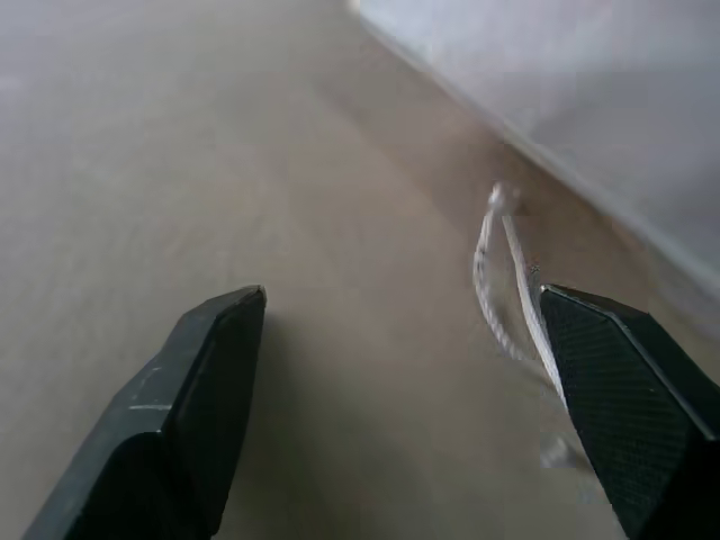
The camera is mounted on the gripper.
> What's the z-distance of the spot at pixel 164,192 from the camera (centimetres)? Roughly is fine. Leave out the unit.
12
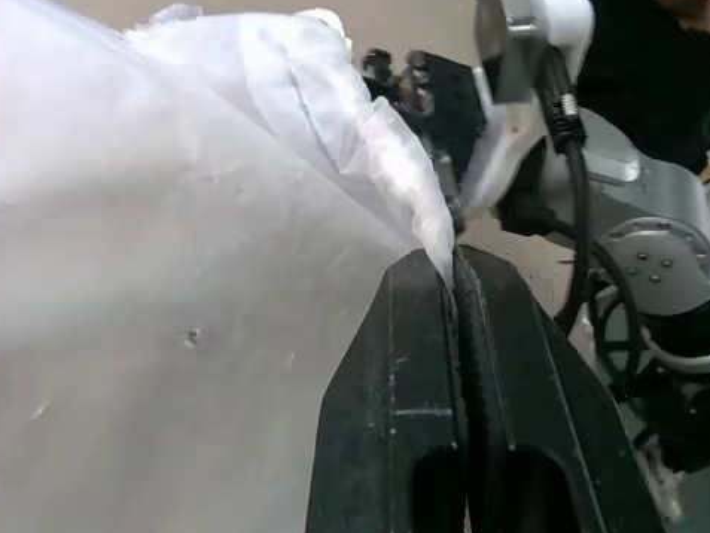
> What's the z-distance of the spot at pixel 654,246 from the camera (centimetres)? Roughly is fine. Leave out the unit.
27
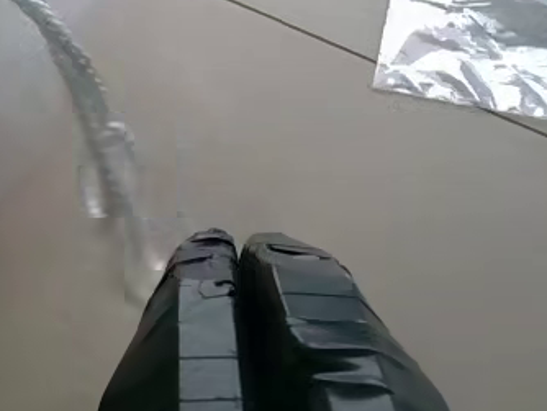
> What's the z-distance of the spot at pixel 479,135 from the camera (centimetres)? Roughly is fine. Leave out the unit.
20
